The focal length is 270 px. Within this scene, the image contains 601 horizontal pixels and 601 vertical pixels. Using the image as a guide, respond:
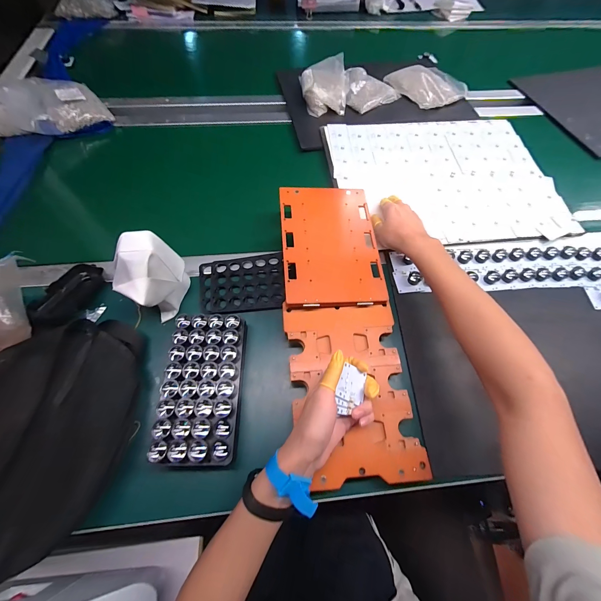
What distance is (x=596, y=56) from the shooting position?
921mm

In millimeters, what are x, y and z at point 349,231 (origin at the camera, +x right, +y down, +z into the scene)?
(84, -120, 474)

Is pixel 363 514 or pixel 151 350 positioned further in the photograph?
pixel 363 514

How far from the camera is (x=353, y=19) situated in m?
0.998

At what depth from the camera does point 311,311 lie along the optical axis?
1.401ft

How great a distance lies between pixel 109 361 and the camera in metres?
0.388

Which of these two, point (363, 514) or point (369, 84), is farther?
point (369, 84)

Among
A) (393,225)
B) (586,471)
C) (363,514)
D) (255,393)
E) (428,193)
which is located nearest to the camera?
(586,471)

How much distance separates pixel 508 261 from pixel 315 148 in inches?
18.47

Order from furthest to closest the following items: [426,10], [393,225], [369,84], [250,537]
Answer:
1. [426,10]
2. [369,84]
3. [393,225]
4. [250,537]

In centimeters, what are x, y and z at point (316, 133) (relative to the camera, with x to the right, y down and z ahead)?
(3.8, -39.8, 65.2)

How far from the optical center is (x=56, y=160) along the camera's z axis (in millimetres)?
629

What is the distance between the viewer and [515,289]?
1.600 feet

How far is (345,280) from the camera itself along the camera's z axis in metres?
0.432

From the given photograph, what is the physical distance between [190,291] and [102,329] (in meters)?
0.133

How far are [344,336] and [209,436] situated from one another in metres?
0.224

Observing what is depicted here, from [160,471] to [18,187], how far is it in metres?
0.646

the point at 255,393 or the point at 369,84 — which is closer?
the point at 255,393

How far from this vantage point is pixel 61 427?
0.349 metres

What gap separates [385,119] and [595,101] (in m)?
0.605

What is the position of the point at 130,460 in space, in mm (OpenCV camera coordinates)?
(-216, 203, 347)

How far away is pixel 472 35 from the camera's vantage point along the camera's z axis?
3.307 ft

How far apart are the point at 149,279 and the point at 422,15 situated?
1367 mm
